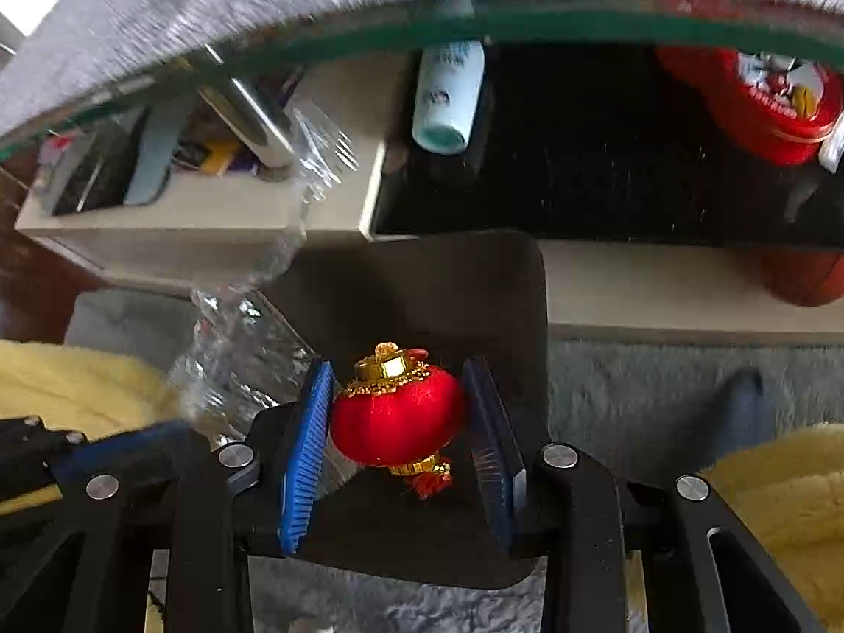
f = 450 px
Q1. The red lantern ornament is the goal: which vertical direction on screen gets the dark bin near (431,292) there?
A1. down

Q2. Can you confirm whether the red lantern ornament is narrower than 1.5cm? Answer yes or no.
A2. no

Q3. With respect to the camera, is the dark bin near (431,292) moved farther or closer when it's brought to the red lantern ornament?
A3. closer

